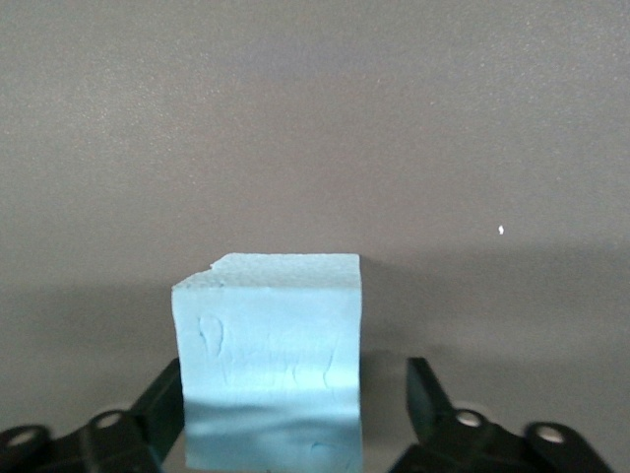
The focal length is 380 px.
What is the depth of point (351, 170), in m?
0.163
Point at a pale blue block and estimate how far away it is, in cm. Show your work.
Position in the image: (268, 324)
Endpoints: (181, 363), (359, 362)
Span in pixels = √((359 − 181)² + (363 − 362)²) = 178 px
Real span ≈ 5.4 cm
Distance = focal length × real span / span in pixels = 380 × 5.4 / 178 = 11.5 cm
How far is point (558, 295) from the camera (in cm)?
16.6
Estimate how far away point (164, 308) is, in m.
0.177
